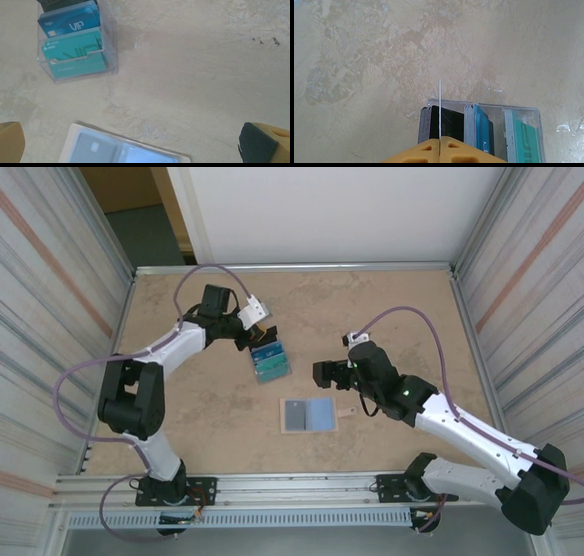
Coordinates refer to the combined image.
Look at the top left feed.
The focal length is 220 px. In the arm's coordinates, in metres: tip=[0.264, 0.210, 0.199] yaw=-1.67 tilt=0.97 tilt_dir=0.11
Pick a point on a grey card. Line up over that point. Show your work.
Grey card: at (93, 158)
Where the gripper would land: (179, 153)
Error right in the picture ≈ -0.107 m
Error up in the picture ≈ -0.006 m
Picture right, in the arm's axes = (cos(yaw), sin(yaw)) = (cos(-1.67), sin(-1.67)) = (-0.099, -0.995)
Picture up, in the arm's axes = (-sin(yaw), cos(yaw)) = (0.995, -0.099)
Move = error right × picture right + error up × picture up = -0.107 × (-0.099, -0.995) + (-0.006) × (0.995, -0.099) = (0.005, 0.107) m
Target = tip + move = (0.264, 0.210) + (0.005, 0.107) = (0.269, 0.317) m
Length of the move = √(0.005² + 0.107²) = 0.107 m
Lined up to begin with (within 0.02 m)? 0.107 ≥ 0.02, so no
